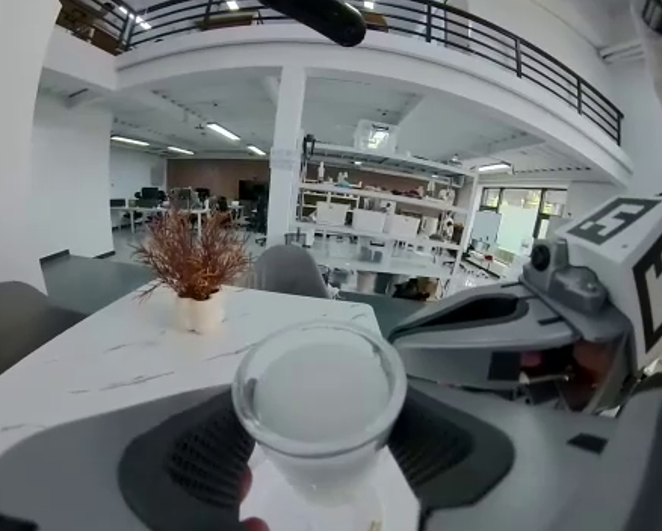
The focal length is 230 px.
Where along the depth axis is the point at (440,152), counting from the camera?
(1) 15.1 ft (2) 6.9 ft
(1) 15.1 ft
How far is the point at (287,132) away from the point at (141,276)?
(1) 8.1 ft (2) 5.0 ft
(1) 8.1 ft
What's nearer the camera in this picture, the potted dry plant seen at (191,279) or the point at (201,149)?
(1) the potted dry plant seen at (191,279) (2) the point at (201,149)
(1) the potted dry plant seen at (191,279)
